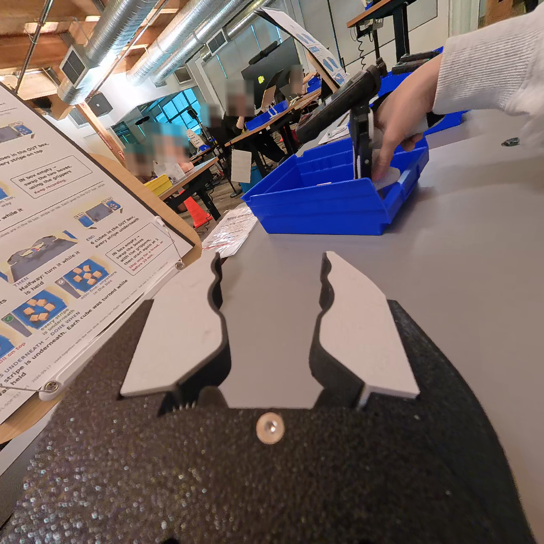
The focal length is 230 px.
In the depth comparison of the point at column 236, row 169 and the point at column 363, row 252, the closer one is the point at column 363, row 252.
The estimated distance from the point at column 363, row 252 to the point at column 348, row 397 is 12.3 in.
For the point at column 412, row 305 versus the point at column 392, row 60, the deeper object is the point at column 392, row 60.
Taking depth into account, the point at column 67, row 223 and the point at column 412, row 305 are 17.4 in apart.
